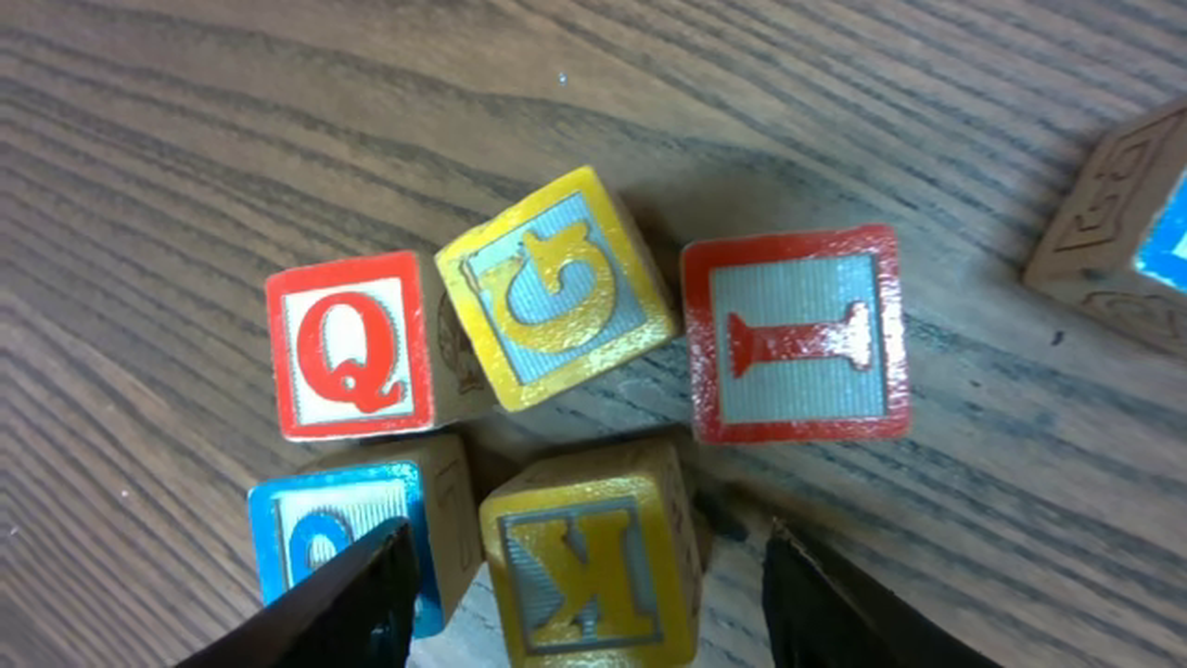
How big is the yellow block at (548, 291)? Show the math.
True size: about 3.0 cm
Endpoints: (467, 332), (643, 245)
Apparent size = sqrt((643 - 467)^2 + (332 - 245)^2) = 196 px
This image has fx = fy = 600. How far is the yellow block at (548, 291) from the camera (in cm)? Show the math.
Depth = focal length * true size / apparent size = 600 * 3.0 / 196 = 9.2 cm
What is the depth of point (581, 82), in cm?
12.2
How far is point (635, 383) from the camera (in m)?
0.12
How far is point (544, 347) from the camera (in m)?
0.09
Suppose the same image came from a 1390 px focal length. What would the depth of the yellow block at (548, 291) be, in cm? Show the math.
Depth = focal length * true size / apparent size = 1390 * 3.0 / 196 = 21.3 cm
